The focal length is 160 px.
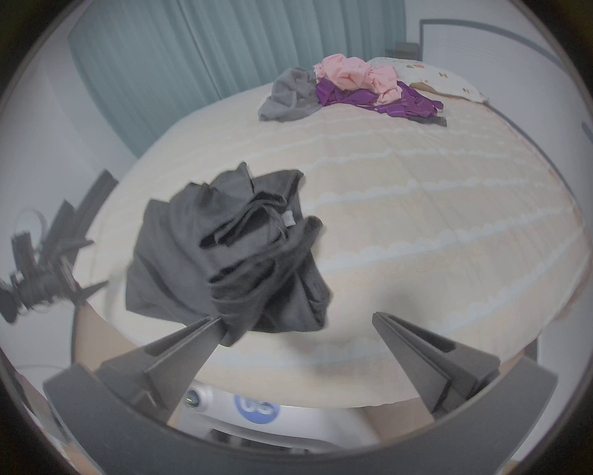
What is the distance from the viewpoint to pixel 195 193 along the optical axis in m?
0.220

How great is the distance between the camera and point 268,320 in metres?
0.124

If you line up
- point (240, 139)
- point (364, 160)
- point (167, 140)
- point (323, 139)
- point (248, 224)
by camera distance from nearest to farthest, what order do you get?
point (248, 224) → point (364, 160) → point (323, 139) → point (240, 139) → point (167, 140)

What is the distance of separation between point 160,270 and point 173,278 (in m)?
0.030

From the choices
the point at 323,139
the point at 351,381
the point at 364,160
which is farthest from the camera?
the point at 323,139

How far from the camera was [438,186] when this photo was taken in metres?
0.161

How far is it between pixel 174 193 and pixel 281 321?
0.341 m

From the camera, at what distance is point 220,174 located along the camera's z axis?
9.89 inches

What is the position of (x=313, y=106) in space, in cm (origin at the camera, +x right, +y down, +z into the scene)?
(4.5, -33.8, 34.2)

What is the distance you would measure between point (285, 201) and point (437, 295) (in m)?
0.179

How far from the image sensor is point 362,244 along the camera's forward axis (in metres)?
0.148

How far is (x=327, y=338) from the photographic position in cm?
11.4

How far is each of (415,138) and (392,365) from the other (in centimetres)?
33.5

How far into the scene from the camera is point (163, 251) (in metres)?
0.171

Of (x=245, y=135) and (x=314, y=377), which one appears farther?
(x=245, y=135)

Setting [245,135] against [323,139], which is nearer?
[323,139]

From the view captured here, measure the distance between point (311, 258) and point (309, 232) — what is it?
0.025 meters

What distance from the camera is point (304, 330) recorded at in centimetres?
11.8

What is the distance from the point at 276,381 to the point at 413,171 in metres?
0.286

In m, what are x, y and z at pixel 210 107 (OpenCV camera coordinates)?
(-0.593, -0.901, 0.837)

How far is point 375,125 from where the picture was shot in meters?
0.259

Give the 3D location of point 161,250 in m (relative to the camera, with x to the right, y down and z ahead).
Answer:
(-0.178, 0.016, 0.173)
